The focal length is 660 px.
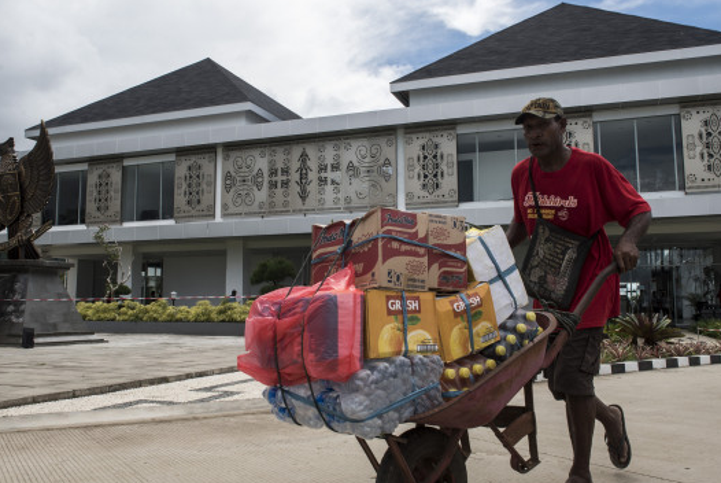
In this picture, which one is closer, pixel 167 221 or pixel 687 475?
pixel 687 475

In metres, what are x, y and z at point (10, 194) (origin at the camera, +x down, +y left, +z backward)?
(-1.10, 8.12, -15.21)

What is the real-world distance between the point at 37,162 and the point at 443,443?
49.1 feet

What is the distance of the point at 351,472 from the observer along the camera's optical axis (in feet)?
12.6

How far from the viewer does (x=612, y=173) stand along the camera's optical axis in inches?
132

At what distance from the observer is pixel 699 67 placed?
74.8 ft

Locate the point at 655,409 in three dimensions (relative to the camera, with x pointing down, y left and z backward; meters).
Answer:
(1.48, -2.60, -5.90)

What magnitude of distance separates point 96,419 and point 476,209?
61.0 ft

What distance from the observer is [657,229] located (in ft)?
75.4

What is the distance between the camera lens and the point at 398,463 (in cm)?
247

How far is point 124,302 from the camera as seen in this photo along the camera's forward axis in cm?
2269

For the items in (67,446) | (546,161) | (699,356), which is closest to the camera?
(546,161)

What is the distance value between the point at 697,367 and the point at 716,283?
15.4 meters

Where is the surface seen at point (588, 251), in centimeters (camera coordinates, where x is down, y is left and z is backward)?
(5, -117, -340)

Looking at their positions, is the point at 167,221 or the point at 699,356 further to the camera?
the point at 167,221

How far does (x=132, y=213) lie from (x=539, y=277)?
2717cm

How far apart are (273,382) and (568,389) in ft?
5.07

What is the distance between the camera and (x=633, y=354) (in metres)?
10.3

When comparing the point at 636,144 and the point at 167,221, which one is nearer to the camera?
the point at 636,144

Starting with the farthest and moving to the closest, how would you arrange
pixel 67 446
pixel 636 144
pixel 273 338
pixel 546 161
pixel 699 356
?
pixel 636 144
pixel 699 356
pixel 67 446
pixel 546 161
pixel 273 338

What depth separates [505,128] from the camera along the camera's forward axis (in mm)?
23255

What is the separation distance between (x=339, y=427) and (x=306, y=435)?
2712 millimetres

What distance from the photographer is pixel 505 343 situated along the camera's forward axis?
2792 mm
